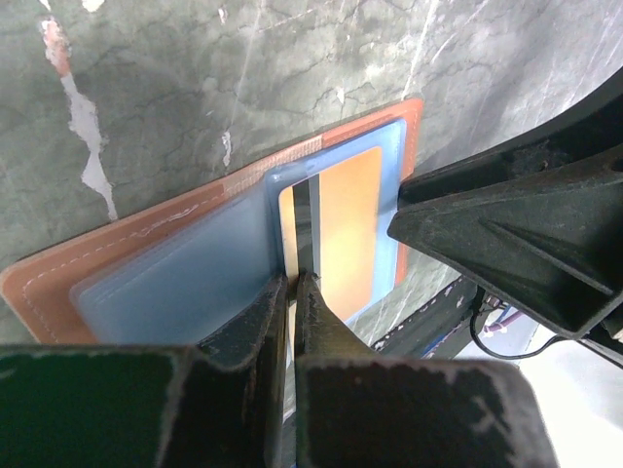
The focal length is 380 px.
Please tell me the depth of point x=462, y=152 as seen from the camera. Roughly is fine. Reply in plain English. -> Point x=462, y=152 lies at roughly 218 mm from the camera.
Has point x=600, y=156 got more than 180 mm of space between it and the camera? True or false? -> false
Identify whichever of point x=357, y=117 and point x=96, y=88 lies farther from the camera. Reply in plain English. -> For point x=357, y=117 versus point x=96, y=88, the deeper object is point x=357, y=117.
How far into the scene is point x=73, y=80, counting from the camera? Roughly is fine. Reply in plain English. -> Along the camera's viewing axis, point x=73, y=80 is 82 mm out.
